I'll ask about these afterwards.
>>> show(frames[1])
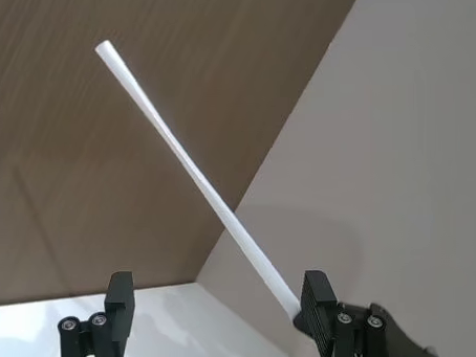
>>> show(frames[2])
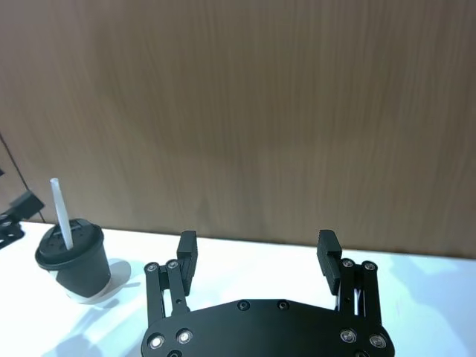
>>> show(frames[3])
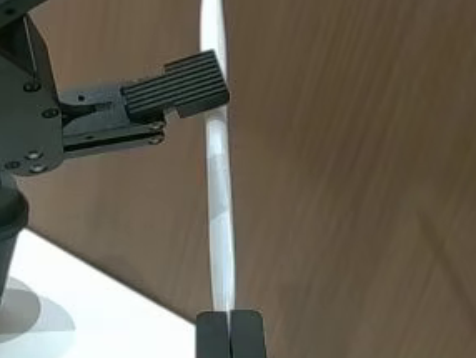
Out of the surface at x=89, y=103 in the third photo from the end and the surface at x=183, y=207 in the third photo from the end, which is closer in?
The surface at x=89, y=103 in the third photo from the end.
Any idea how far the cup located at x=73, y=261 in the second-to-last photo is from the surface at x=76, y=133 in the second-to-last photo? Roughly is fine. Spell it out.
Twenty-two centimetres.
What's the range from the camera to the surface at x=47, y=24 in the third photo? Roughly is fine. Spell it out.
Fifty-four centimetres.
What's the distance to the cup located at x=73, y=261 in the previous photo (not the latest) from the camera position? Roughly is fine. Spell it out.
Thirty-nine centimetres.
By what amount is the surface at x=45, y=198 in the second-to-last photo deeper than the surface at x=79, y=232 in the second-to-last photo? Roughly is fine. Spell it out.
Eighteen centimetres.
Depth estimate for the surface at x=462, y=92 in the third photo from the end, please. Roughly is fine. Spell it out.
Sixty-one centimetres.
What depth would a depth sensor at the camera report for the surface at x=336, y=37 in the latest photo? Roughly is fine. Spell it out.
Forty-four centimetres.
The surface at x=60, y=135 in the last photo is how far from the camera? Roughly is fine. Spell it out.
Twenty-one centimetres.
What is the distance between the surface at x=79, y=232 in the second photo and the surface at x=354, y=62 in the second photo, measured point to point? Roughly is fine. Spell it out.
Forty-three centimetres.
